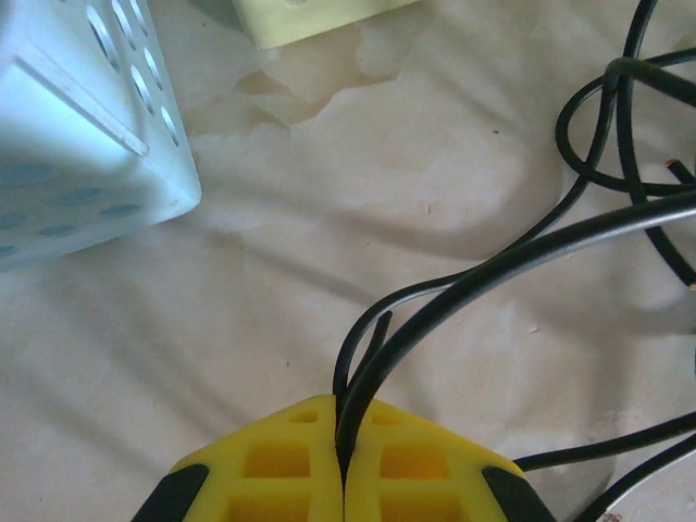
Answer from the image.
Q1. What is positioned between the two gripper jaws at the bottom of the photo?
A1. Black cables

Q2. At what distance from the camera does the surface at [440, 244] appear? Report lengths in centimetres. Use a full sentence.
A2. The surface at [440, 244] lies at roughly 11.9 cm from the camera.

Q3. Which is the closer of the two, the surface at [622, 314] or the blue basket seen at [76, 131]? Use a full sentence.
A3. Out of the surface at [622, 314] and the blue basket seen at [76, 131], closest to the camera is the blue basket seen at [76, 131].

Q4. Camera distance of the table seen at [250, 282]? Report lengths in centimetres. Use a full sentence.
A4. In this image, the depth of the table seen at [250, 282] is roughly 11.8 cm.

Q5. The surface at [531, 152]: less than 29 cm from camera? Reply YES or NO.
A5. YES.

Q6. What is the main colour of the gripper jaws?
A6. Yellow

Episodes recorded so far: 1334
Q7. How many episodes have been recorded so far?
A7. A total of 1334 episodes have been recorded so far.

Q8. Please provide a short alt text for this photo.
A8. A gripper is closed around dark cables above a pale, stained surface, with a perforated plastic container nearby.

